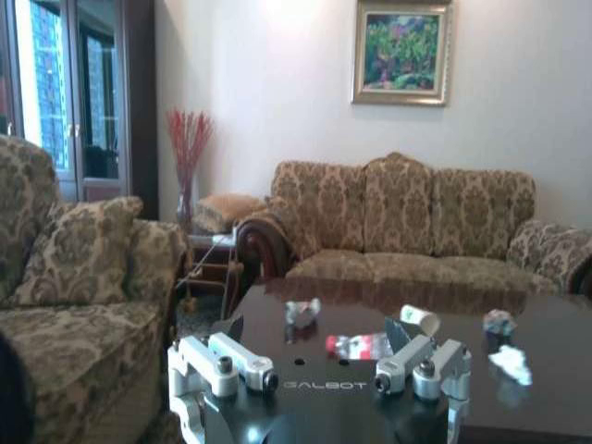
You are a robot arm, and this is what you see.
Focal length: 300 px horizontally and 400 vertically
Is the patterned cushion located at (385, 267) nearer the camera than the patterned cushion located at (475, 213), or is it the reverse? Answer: the patterned cushion located at (385, 267)
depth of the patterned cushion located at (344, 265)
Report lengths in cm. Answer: 186.9 cm
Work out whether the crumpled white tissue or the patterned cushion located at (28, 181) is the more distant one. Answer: the patterned cushion
